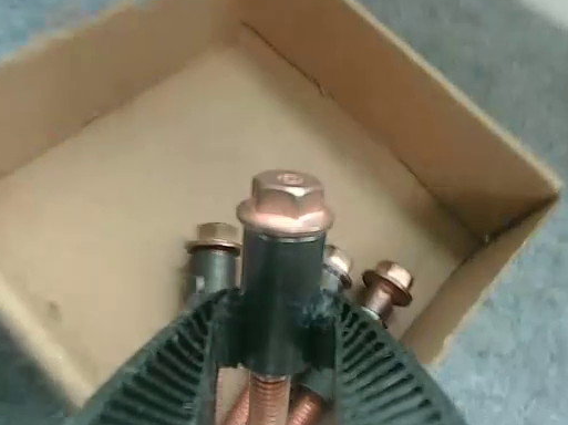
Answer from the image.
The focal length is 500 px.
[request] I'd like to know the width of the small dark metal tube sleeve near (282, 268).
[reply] 0.6 inches
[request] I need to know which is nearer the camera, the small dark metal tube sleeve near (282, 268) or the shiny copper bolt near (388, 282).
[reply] the small dark metal tube sleeve
